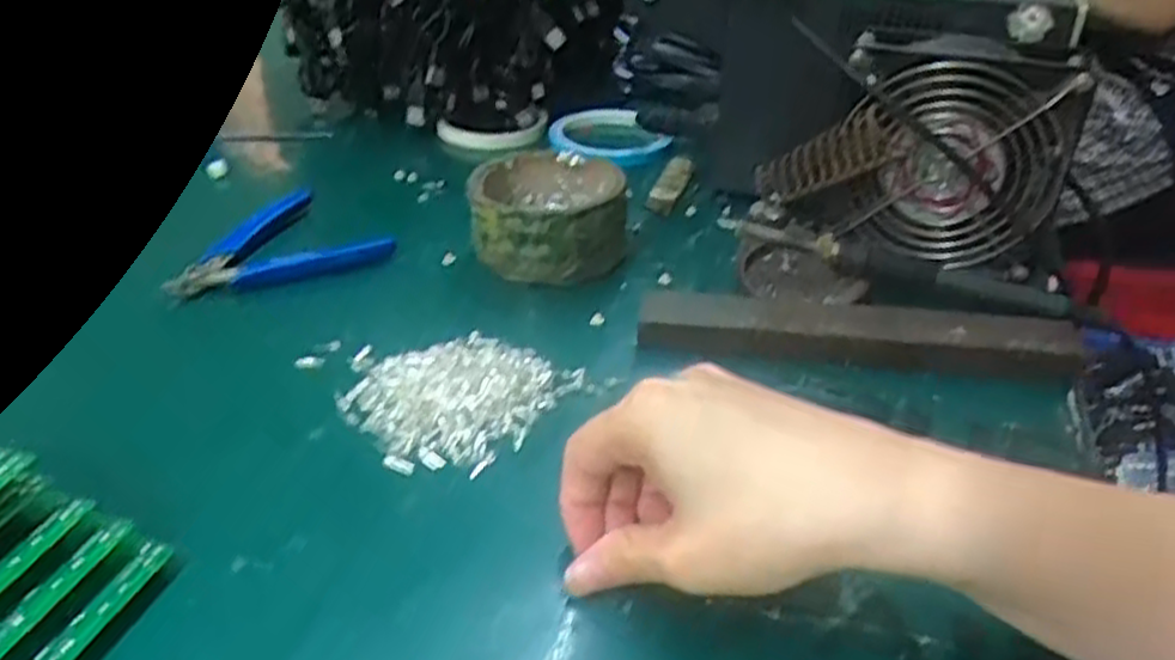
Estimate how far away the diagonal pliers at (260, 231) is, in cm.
49.5
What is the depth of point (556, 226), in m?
0.463
